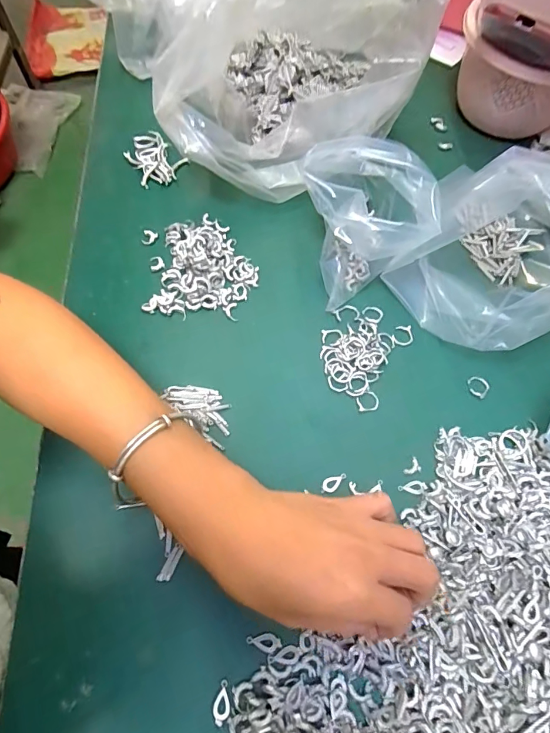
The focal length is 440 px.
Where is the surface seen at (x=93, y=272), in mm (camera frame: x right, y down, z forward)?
(-158, -82, 384)

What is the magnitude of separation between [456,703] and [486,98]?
0.510 metres

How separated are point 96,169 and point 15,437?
0.875 metres

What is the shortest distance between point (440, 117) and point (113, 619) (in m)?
0.549

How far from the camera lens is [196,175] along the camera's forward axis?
43.4cm

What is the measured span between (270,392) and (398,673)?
197mm

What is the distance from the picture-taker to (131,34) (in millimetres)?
460

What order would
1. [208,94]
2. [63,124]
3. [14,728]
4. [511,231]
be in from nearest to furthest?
1. [14,728]
2. [208,94]
3. [511,231]
4. [63,124]

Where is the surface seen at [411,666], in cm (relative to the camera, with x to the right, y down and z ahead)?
(8.1, 17.9, 26.7)

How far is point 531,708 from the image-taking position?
0.827 ft

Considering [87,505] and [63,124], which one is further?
[63,124]

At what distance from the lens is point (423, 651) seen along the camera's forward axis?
27.0 cm

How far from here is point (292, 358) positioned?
1.166 feet

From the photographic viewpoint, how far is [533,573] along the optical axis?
0.278 m

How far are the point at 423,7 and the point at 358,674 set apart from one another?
447 millimetres

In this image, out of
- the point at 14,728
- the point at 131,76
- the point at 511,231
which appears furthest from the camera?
the point at 131,76

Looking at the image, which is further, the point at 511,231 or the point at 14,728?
the point at 511,231

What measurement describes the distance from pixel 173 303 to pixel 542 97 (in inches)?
15.63

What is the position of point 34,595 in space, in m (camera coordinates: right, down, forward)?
(-0.153, 0.145, 0.282)

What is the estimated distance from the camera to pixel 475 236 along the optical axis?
1.374ft

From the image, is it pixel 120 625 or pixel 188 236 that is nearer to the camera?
pixel 120 625

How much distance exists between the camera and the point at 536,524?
0.969ft

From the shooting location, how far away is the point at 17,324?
0.845 ft
